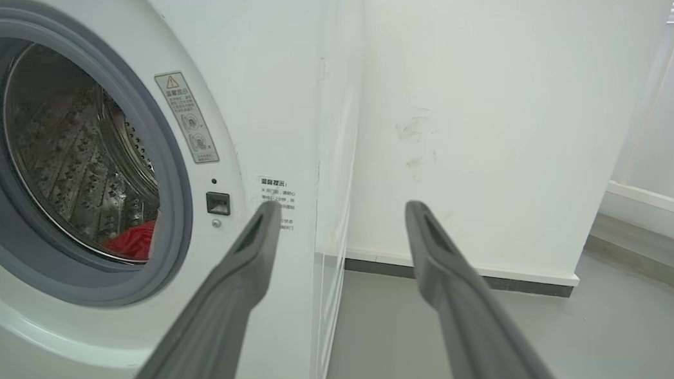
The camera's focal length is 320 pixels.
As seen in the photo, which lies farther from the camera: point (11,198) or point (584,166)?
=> point (584,166)
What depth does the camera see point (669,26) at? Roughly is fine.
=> Roughly 1.00 metres.
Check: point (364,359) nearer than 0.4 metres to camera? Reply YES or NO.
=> NO
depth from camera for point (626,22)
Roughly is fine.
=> I'd estimate 0.70 metres.
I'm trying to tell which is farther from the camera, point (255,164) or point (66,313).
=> That would be point (66,313).
